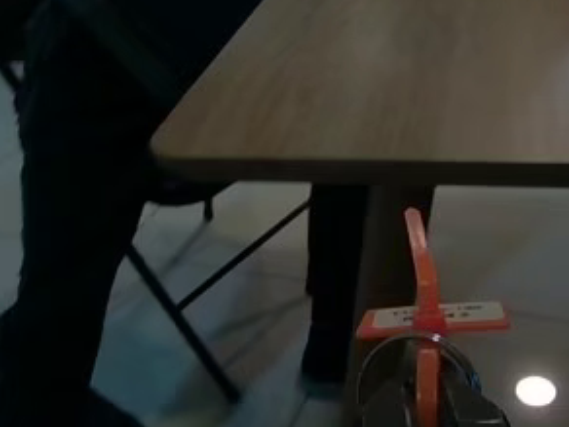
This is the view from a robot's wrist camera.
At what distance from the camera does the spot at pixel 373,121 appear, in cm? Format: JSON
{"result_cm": 47}
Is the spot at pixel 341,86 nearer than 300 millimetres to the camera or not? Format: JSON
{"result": false}
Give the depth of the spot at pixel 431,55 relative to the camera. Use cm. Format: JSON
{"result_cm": 54}
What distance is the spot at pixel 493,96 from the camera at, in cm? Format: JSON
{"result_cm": 48}
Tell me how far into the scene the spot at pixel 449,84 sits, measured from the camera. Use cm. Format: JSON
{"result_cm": 50}
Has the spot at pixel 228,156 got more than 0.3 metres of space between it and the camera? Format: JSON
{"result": true}
